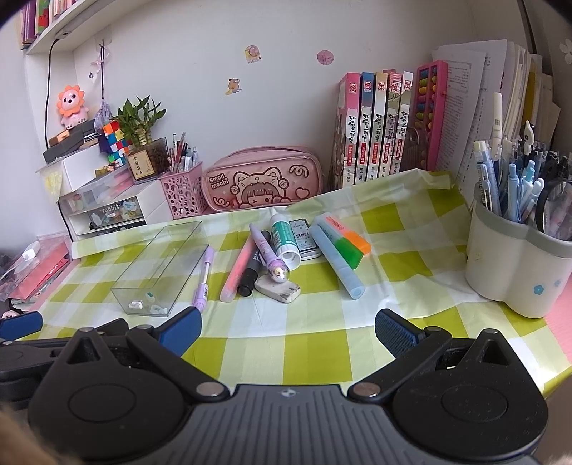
When you look at this picture and think about how far things are from the camera, which would you say is nearer, the surface at (x=85, y=93) or the surface at (x=266, y=290)?
=> surface at (x=266, y=290)
Please compare the surface at (x=281, y=244) and the surface at (x=346, y=279) and say which is nearer to the camera.
=> surface at (x=346, y=279)
How far is the surface at (x=266, y=290) to the surface at (x=395, y=50)? In meters, please.
=> 0.511
Of the two, the surface at (x=324, y=289) and the surface at (x=395, y=50), which one is farther back?
=> surface at (x=395, y=50)
How far off is the surface at (x=394, y=104) from whoever took this picture? In meters, please.
=> 0.310
